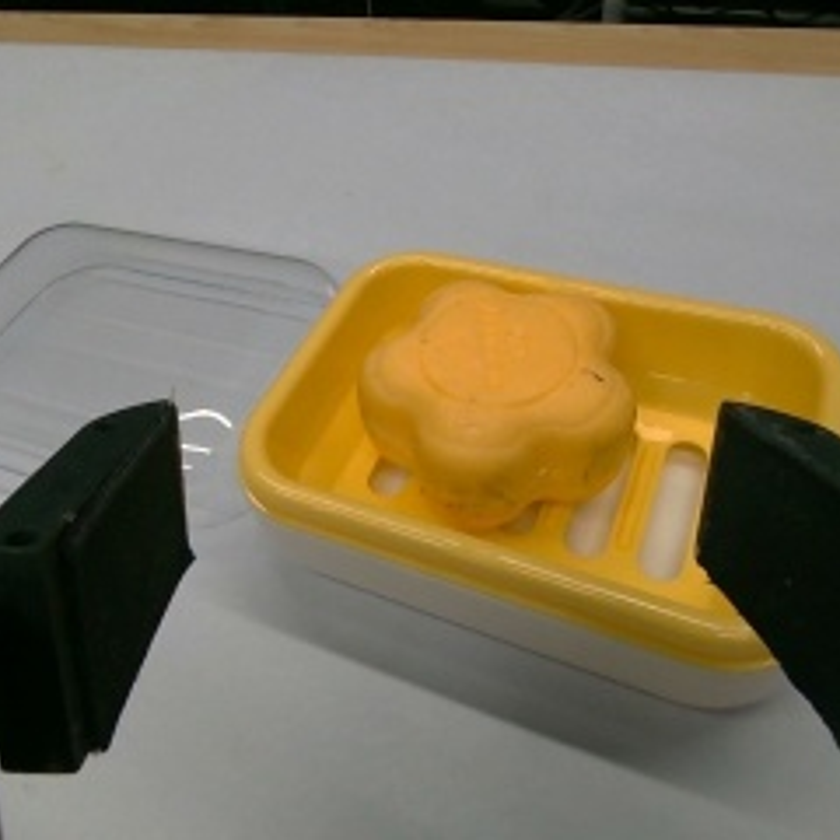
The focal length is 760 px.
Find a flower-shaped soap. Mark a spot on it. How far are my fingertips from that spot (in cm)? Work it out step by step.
Where the fingertips would meet: at (437, 464), depth ≈ 11.2 cm
Flower-shaped soap: at (495, 397), depth ≈ 16.7 cm
Ahead = object depth − fingertip depth = 16.7 − 11.2 = 5.5 cm
Right of the fingertips ≈ 1.7 cm
Down from the fingertips ≈ -1.1 cm
Total distance = √(ahead² + right² + down²) = √(5.5² + 1.7² + (-1.1)²) = 5.9 cm
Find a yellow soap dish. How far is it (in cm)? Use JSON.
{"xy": [512, 575], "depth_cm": 15.1}
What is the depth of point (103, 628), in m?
0.072
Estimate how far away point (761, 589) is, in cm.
8.4
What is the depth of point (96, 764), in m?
0.172
